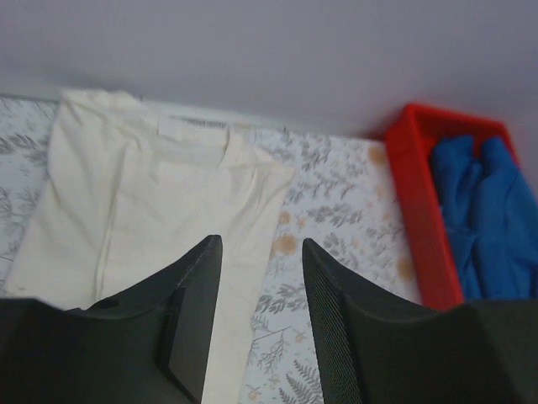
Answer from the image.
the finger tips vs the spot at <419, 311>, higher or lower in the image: higher
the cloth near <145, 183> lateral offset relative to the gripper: 14.2 cm left
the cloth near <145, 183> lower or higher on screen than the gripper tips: higher
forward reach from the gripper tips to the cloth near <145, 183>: 19.2 cm
